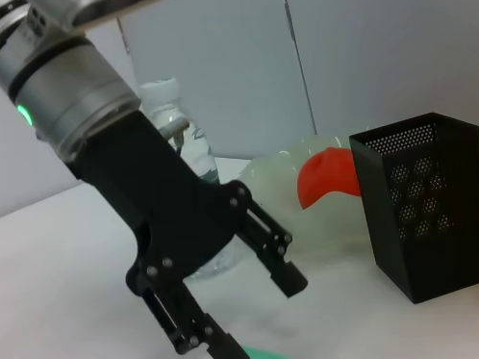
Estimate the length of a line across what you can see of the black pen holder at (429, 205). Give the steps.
Actual span ≈ 13.0 cm
Opposite edges: (411, 119), (449, 293)
Apparent span = √((449 − 411)² + (293 − 119)²) = 178 px
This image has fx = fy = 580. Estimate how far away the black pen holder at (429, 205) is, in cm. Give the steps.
Depth = focal length × actual span / apparent span = 580 × 13.0 / 178 = 42.4 cm
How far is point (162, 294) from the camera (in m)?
0.311
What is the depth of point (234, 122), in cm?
86.8
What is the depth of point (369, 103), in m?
0.671
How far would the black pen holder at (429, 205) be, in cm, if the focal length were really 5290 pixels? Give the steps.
Depth = focal length × actual span / apparent span = 5290 × 13.0 / 178 = 386.3 cm
